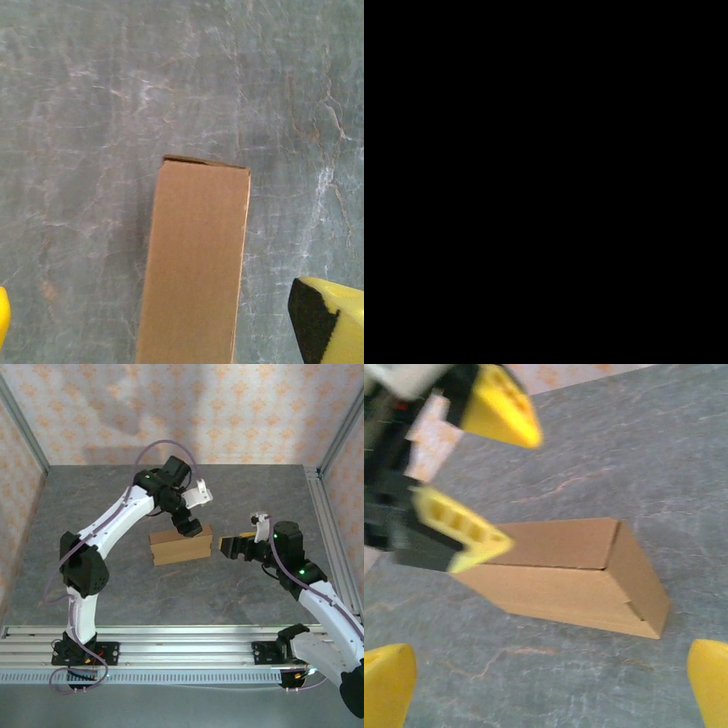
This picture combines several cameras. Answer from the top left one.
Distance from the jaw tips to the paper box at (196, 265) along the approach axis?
About 1.4 inches.
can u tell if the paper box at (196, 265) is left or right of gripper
Going by the photo, right.
